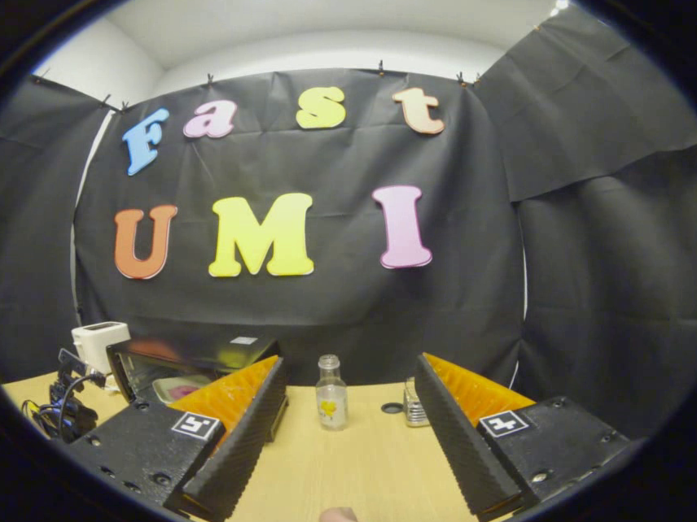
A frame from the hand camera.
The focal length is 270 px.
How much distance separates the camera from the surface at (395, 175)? About 88.1 centimeters
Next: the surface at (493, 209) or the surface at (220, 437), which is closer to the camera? The surface at (220, 437)
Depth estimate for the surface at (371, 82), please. About 92.0 centimeters
